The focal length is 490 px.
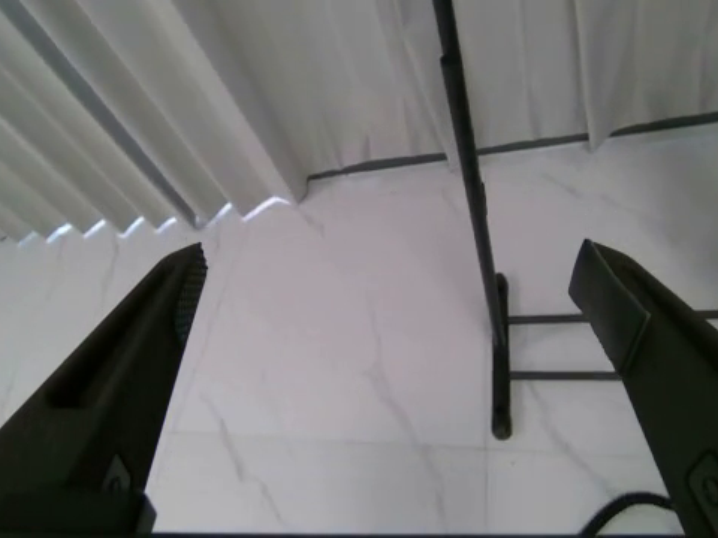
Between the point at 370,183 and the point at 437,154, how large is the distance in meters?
0.237

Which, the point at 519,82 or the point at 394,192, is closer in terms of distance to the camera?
the point at 519,82

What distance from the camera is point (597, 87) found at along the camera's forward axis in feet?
4.349

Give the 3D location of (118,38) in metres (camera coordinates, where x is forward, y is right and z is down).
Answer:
(1.270, -0.637, -0.613)

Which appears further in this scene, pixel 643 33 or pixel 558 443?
pixel 643 33

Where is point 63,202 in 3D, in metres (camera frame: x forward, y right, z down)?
(1.859, -1.148, -0.259)

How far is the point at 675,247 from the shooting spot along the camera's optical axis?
1.176 meters

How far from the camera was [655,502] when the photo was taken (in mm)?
886

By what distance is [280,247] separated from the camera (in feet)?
5.201

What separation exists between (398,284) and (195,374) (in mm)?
634

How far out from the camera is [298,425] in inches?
47.12

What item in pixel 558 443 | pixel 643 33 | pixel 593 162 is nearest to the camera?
pixel 558 443

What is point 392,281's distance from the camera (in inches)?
53.83

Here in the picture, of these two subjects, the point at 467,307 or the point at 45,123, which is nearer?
the point at 467,307

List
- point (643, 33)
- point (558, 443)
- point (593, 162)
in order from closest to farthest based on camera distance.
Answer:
point (558, 443)
point (643, 33)
point (593, 162)

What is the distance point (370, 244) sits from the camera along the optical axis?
4.842ft

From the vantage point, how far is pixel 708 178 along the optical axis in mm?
1260

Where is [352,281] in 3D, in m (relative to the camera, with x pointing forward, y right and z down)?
(1.412, -0.020, 0.037)

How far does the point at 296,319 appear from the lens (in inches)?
54.73

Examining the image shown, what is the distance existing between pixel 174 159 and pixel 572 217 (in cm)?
123.5

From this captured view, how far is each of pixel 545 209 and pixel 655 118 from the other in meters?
0.419

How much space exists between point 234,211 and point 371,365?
85.2 centimetres

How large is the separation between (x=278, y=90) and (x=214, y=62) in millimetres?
221
